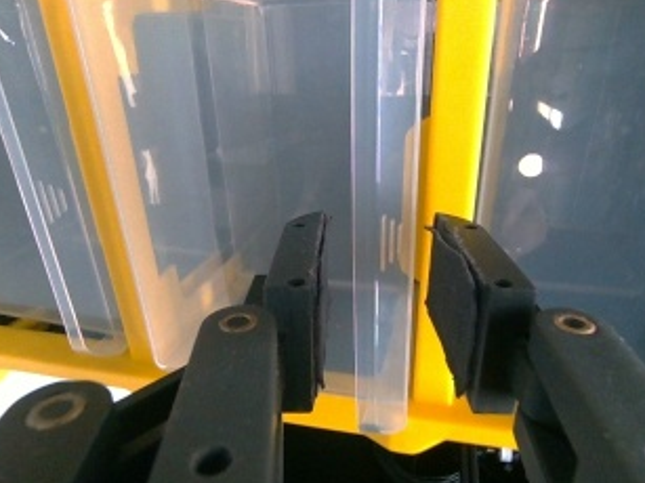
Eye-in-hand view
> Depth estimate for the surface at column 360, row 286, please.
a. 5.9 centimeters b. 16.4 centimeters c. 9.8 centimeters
c.
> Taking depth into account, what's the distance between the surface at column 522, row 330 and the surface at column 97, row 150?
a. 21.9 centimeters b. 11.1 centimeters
b.
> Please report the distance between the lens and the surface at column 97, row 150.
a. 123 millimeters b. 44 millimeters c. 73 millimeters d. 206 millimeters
a.
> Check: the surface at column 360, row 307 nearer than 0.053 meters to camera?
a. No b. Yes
a.
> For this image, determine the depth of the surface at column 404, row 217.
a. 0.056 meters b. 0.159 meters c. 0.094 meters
c.
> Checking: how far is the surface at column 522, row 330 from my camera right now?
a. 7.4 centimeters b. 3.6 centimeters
a.
